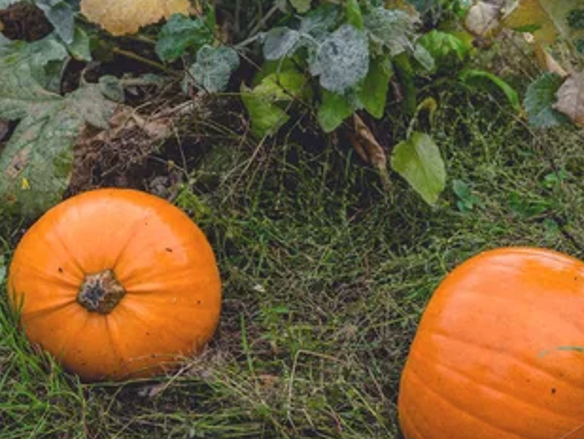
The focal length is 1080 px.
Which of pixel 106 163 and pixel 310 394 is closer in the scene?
pixel 310 394

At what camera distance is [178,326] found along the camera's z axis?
8.33 feet

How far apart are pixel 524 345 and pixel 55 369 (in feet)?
3.57

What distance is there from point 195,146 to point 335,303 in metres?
0.66

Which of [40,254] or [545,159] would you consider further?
[545,159]

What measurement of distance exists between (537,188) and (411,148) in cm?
45

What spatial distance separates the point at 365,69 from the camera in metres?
2.73

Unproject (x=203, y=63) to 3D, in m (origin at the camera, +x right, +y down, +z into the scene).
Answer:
(-0.24, -0.42, 2.92)

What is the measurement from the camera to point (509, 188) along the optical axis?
3080 millimetres

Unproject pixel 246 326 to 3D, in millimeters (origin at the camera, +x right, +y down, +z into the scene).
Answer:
(-116, 273, 2752)

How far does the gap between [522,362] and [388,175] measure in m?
0.99

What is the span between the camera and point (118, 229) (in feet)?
8.33

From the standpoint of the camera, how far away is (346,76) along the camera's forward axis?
272 centimetres

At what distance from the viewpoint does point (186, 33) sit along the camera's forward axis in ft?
9.66

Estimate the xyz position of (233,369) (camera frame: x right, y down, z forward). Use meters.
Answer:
(-0.14, 0.36, 2.57)

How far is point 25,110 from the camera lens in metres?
2.94

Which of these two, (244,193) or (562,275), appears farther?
(244,193)

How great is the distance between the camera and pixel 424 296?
2.76 metres

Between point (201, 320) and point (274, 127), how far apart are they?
625mm

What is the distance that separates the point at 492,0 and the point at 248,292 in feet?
4.95

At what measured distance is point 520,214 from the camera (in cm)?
297
